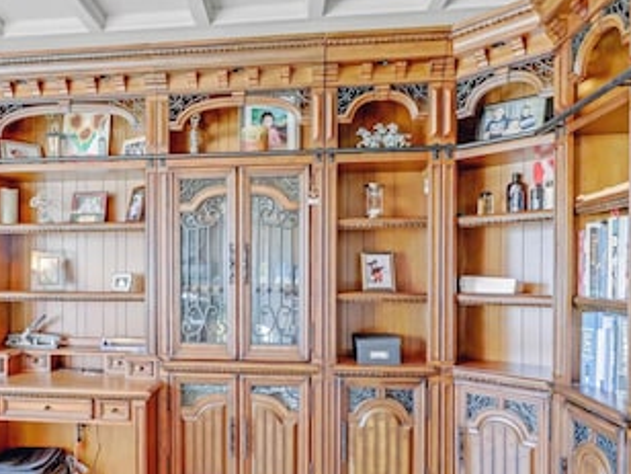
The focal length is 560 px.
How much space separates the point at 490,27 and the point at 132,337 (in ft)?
8.51

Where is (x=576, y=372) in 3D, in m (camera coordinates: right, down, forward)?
(1.11, 0.61, 2.65)

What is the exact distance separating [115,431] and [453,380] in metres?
2.03

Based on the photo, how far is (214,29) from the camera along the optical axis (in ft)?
11.3

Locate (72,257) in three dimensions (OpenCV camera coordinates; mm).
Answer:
(-1566, 134, 3386)

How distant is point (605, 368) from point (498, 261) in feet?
3.06

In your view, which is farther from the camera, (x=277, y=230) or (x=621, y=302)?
(x=277, y=230)

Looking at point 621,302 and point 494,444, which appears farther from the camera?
point 494,444

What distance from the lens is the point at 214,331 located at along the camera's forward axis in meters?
3.11

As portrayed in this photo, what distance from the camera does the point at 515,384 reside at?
9.39ft

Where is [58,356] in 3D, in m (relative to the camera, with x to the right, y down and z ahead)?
(-1.59, 0.74, 3.21)

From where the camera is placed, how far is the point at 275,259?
10.3ft

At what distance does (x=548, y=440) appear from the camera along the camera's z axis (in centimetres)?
278

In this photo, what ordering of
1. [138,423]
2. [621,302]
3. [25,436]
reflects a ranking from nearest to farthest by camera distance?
[621,302] → [138,423] → [25,436]

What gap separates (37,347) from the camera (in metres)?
3.20

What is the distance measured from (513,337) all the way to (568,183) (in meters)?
0.95

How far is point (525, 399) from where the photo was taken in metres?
2.85

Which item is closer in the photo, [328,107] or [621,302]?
[621,302]

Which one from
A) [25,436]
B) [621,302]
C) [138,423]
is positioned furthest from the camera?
[25,436]

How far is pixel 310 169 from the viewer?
314 centimetres

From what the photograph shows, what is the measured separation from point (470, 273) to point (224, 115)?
1698 millimetres

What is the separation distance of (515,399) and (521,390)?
56 millimetres

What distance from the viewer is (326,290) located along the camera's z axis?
122 inches
